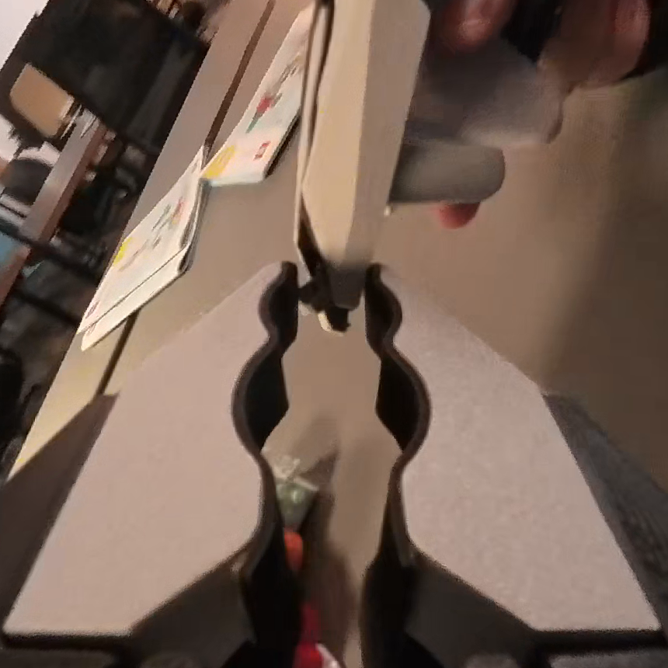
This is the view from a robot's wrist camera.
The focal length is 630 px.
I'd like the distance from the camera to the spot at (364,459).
Roughly 9.0 in
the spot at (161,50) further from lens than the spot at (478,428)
Yes
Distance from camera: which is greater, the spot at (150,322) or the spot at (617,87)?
The spot at (150,322)
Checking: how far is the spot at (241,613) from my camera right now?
Roughly 2.7 in
